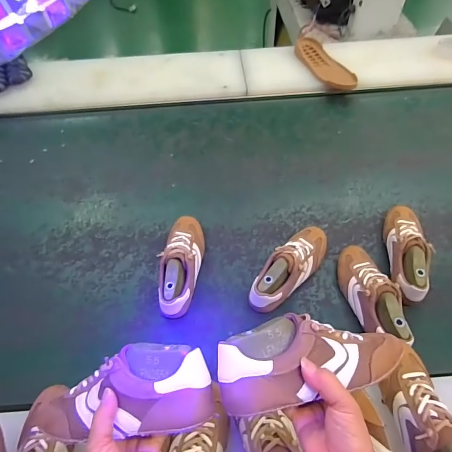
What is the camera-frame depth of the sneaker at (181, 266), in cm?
71.9
